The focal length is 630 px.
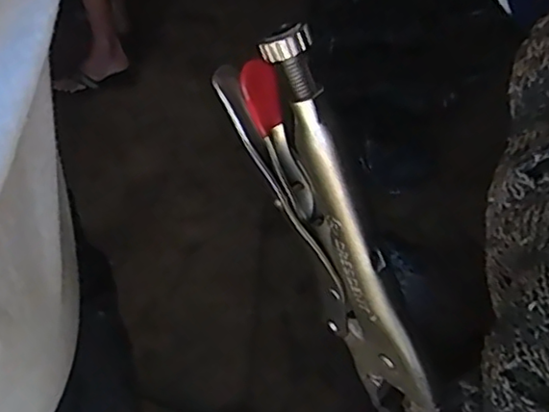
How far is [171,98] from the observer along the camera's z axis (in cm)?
198.6

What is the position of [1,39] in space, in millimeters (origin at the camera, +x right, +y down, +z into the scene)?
(-87, -53, 197)

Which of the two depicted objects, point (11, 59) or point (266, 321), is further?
point (266, 321)

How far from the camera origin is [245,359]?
1327 millimetres

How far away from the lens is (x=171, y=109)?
6.360 ft

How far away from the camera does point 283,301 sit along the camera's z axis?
1429 mm

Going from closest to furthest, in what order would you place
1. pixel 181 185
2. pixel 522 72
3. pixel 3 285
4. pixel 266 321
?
1. pixel 522 72
2. pixel 3 285
3. pixel 266 321
4. pixel 181 185

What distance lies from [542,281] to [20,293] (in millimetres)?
183

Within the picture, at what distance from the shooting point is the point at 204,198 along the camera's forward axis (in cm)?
162.5

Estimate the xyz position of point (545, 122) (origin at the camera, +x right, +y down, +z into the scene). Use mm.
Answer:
(74, -23, 172)

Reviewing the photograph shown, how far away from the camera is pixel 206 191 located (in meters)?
1.642

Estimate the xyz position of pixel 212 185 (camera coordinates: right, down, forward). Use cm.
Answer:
(-16.3, -5.5, 165.3)

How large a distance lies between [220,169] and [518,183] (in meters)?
1.552

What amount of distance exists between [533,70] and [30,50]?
0.152 m

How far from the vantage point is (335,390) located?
1274 mm

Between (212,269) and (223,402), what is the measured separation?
0.344 m

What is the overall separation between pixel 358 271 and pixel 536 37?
3.84 inches

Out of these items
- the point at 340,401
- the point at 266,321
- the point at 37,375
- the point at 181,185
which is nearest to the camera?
the point at 37,375

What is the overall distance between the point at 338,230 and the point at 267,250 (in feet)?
4.298

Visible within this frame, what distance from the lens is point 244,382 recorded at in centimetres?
128.9

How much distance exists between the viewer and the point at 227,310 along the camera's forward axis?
1.412 m

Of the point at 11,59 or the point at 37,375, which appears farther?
the point at 37,375

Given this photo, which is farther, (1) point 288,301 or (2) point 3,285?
(1) point 288,301
